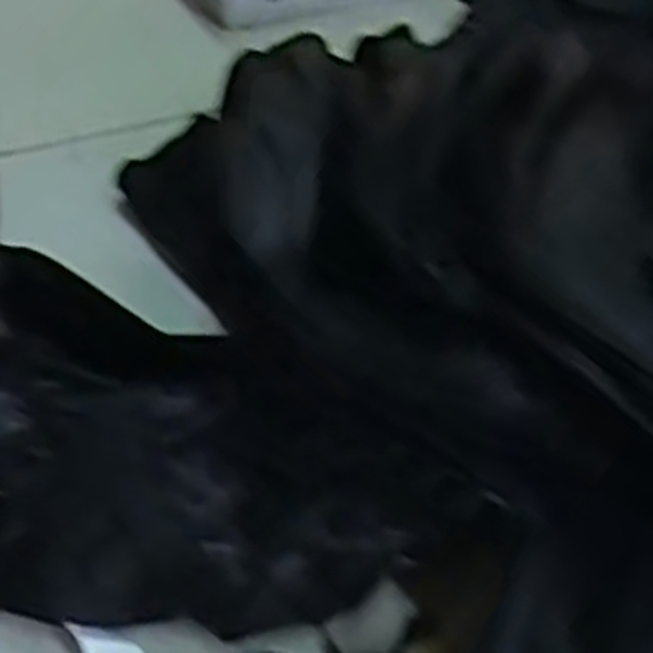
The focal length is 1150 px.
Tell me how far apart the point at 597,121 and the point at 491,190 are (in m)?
0.149

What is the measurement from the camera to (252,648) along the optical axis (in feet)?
2.088

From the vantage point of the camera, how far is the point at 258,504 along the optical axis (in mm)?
637

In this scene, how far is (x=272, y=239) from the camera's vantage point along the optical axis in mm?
647

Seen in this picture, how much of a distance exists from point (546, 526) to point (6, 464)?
29.1cm

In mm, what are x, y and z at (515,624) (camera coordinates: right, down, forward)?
(90, 144, 564)

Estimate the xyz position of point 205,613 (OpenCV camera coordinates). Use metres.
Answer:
(-0.067, 0.158, 0.623)

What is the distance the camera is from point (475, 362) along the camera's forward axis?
2.045 feet

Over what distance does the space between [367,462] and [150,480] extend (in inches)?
5.18

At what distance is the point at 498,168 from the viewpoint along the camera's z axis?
2.291ft

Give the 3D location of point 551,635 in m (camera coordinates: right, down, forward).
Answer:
(0.107, 0.148, 0.560)

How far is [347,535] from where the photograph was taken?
611mm

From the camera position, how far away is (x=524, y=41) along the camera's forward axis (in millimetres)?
853

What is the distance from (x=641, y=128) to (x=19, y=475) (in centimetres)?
46.8

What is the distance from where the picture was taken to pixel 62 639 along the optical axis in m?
0.622

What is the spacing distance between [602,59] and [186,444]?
18.56 inches

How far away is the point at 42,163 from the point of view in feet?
3.142

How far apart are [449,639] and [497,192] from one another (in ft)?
0.832
